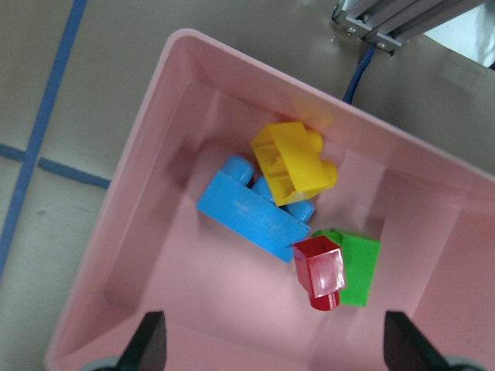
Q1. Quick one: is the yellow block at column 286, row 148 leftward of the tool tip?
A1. No.

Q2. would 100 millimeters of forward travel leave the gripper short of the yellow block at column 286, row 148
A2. Yes.

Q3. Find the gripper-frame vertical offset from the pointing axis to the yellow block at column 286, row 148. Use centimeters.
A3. Up: 7.3 centimeters.

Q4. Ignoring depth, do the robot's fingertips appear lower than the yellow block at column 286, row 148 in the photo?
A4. Yes.

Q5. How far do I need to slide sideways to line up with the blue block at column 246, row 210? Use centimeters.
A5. Left: 1.6 centimeters.

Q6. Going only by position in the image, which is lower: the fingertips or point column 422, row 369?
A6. Point column 422, row 369.

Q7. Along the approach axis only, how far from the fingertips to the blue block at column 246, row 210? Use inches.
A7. 5.7 inches.

